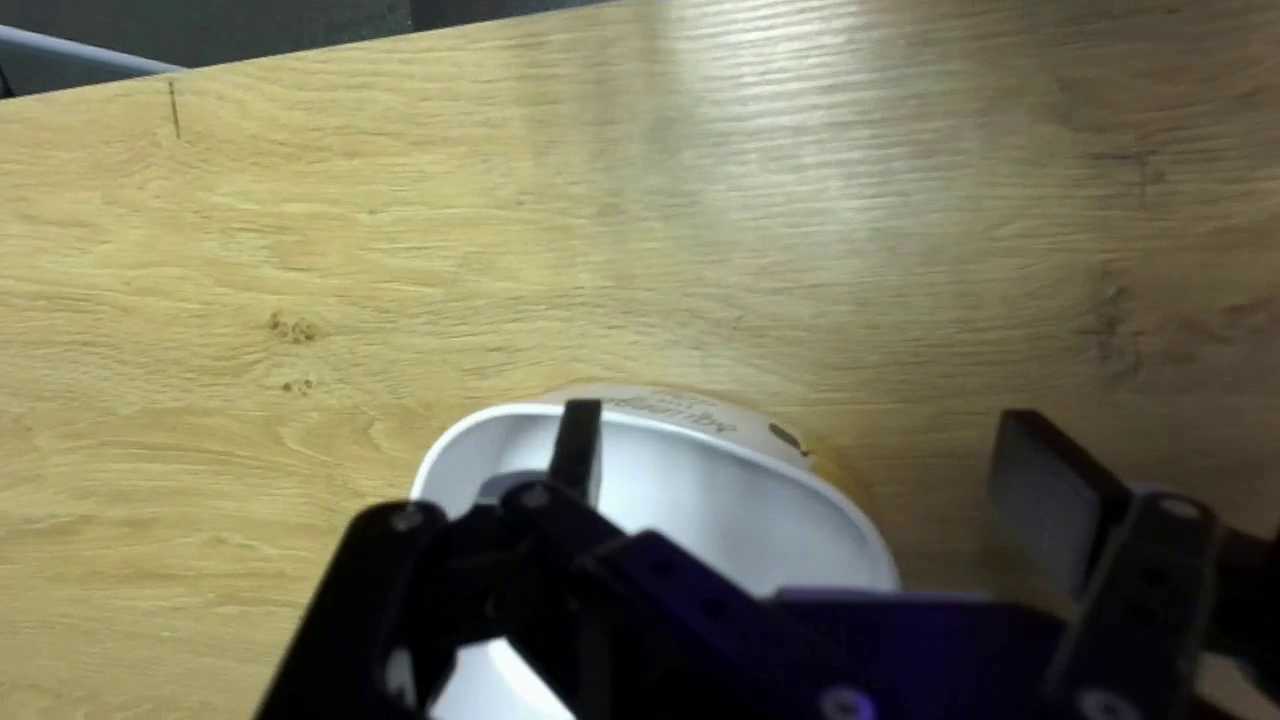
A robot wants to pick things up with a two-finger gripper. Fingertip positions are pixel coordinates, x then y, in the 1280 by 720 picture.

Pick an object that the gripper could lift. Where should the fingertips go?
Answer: [[750, 467], [791, 395]]

